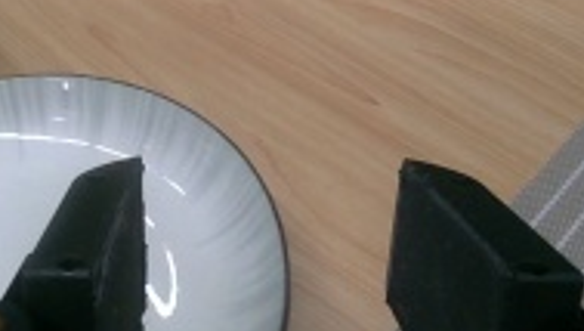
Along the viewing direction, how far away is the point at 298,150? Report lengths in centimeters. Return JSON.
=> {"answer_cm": 30.2}
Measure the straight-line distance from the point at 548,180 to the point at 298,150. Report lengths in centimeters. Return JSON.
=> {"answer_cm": 10.7}
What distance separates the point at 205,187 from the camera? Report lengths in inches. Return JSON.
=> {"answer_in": 9.9}
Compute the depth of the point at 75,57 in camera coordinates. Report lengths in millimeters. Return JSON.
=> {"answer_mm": 329}
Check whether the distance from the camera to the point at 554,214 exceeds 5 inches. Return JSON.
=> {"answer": true}
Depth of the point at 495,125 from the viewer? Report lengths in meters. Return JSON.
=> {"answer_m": 0.323}
